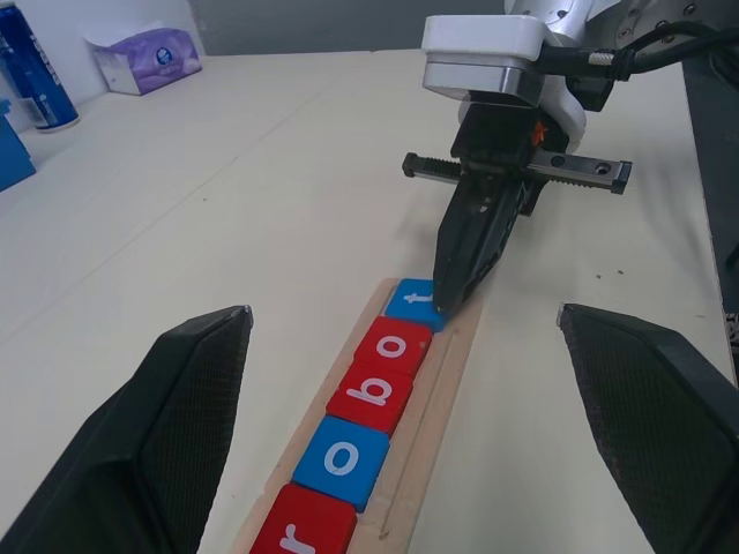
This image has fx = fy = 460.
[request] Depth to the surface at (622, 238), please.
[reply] 27.3 centimeters
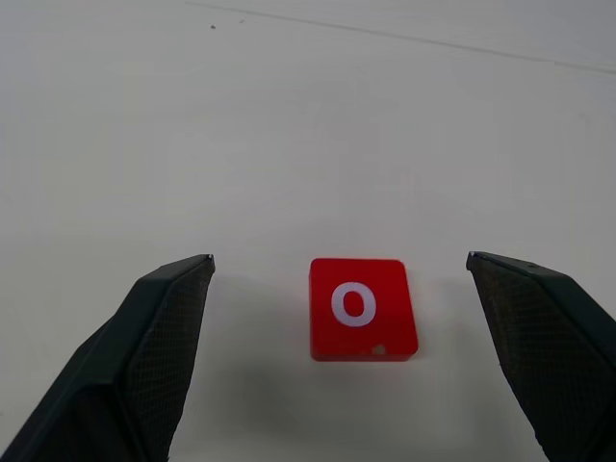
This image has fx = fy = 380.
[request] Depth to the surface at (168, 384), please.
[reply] 7.1 centimeters
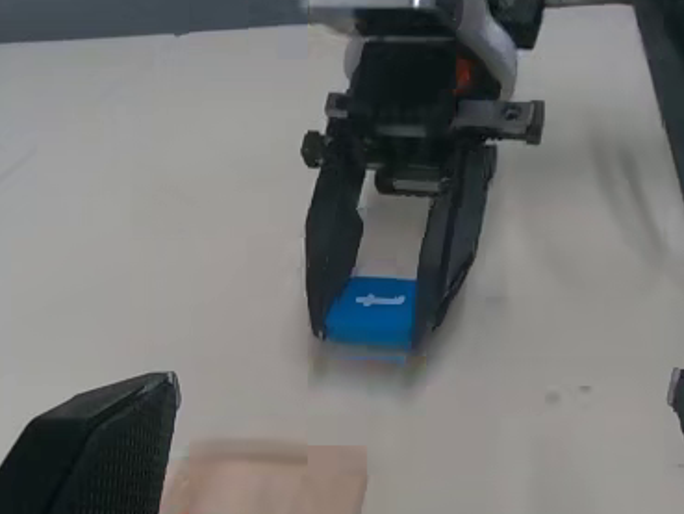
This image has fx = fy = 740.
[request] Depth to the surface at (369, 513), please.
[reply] 20.8 centimeters
